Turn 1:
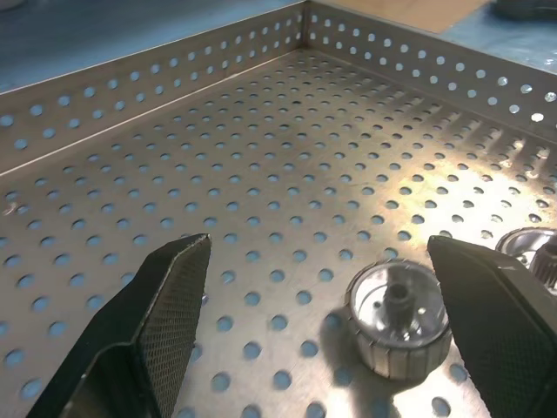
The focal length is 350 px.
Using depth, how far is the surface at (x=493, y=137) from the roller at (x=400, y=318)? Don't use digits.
seventeen centimetres
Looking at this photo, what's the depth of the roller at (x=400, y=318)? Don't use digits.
twelve centimetres
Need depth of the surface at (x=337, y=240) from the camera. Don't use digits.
seventeen centimetres
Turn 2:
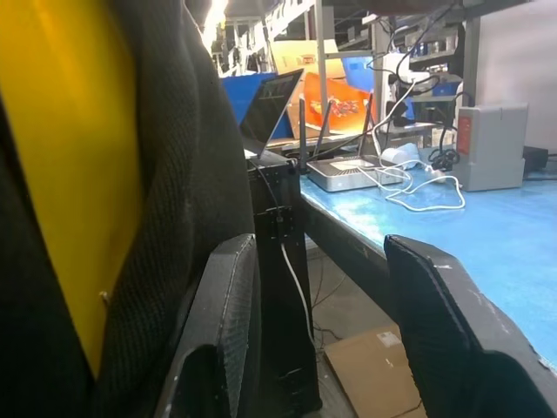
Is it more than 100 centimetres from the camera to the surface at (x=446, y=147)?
no
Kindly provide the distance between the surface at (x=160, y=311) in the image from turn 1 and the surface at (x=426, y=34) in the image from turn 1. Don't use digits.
twenty-seven centimetres
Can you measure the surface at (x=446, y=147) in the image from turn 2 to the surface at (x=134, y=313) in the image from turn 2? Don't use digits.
ninety-one centimetres
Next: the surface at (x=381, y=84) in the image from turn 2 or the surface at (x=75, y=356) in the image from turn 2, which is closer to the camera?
the surface at (x=75, y=356) in the image from turn 2
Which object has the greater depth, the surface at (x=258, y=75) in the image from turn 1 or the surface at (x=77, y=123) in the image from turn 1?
the surface at (x=258, y=75) in the image from turn 1
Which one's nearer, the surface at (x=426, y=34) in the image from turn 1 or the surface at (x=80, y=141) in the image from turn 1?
the surface at (x=80, y=141) in the image from turn 1
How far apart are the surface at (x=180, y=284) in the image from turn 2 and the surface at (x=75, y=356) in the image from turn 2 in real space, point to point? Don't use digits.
two centimetres
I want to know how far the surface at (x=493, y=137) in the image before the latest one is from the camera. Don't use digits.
twenty-three centimetres
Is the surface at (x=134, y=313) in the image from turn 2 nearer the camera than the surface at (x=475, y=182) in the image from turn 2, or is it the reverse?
the surface at (x=134, y=313) in the image from turn 2
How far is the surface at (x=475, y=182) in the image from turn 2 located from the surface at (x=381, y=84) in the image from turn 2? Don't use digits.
forty-five centimetres
